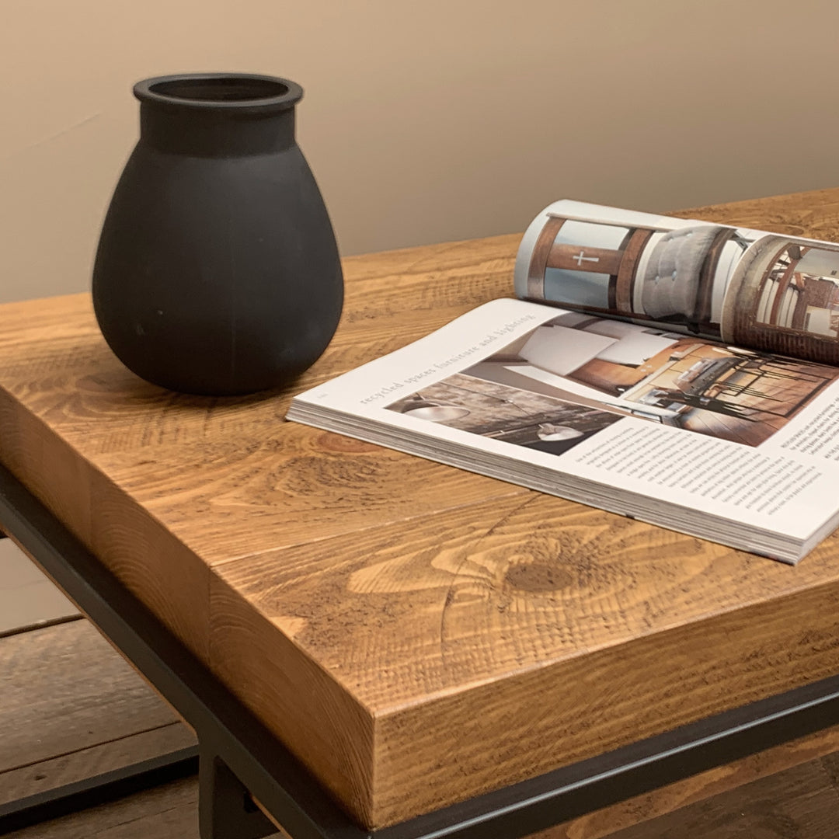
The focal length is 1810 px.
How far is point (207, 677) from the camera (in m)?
0.835
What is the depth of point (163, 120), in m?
0.953
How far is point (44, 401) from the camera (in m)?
0.989
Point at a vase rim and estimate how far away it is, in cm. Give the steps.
Pixel: (221, 92)
Opposite edges: (134, 90), (301, 95)
Size in pixels = √((301 - 134)² + (95 - 90)²) = 167 px
Physical size ≈ 9.2 cm
Depth = focal length · physical size / size in pixels = 1810 · 9.2 / 167 = 99.7 cm
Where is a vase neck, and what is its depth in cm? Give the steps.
Pixel: (214, 131)
Opposite edges: (140, 127), (293, 134)
Size in pixels = √((293 - 140)² + (134 - 127)²) = 153 px
Physical size ≈ 8.0 cm
Depth = focal length · physical size / size in pixels = 1810 · 8.0 / 153 = 94.6 cm
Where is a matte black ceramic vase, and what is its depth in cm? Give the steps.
Pixel: (217, 240)
Opposite edges: (217, 74), (219, 394)
Size in pixels = √((219 - 217)² + (394 - 74)²) = 320 px
Physical size ≈ 17.0 cm
Depth = focal length · physical size / size in pixels = 1810 · 17.0 / 320 = 96.2 cm
